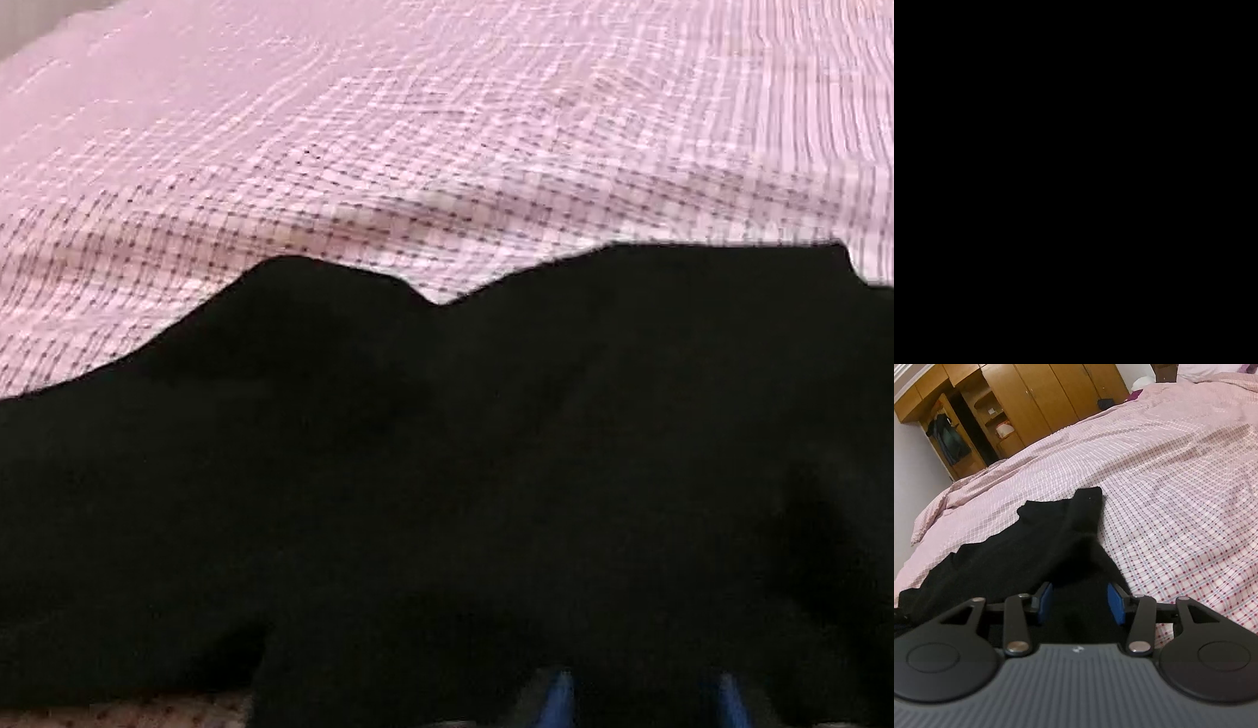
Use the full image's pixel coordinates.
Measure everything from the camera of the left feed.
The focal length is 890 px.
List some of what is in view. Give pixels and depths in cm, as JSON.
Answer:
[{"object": "pink checked cover", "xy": [647, 87], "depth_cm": 45.4}]

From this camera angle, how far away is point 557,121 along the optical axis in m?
0.412

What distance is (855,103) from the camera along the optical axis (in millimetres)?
436

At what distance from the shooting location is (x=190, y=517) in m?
0.219

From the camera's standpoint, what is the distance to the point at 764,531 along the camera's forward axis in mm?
202

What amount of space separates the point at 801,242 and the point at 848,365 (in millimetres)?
68

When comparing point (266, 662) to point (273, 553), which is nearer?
point (266, 662)

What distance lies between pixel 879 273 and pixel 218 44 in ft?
1.539

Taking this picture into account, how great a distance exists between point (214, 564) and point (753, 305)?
18.4 cm

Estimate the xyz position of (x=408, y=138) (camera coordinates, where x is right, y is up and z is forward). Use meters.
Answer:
(-0.020, 0.102, 0.403)

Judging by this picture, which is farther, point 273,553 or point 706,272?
point 706,272

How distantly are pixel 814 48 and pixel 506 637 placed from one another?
19.52 inches

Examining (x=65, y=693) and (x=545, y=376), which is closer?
(x=65, y=693)

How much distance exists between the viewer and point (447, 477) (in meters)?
0.225

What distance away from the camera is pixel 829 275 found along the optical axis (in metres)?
0.291

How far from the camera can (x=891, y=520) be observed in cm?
19.5

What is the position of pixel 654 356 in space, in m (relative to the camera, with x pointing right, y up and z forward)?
(0.061, 0.003, 0.263)

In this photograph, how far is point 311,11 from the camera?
63.4 cm
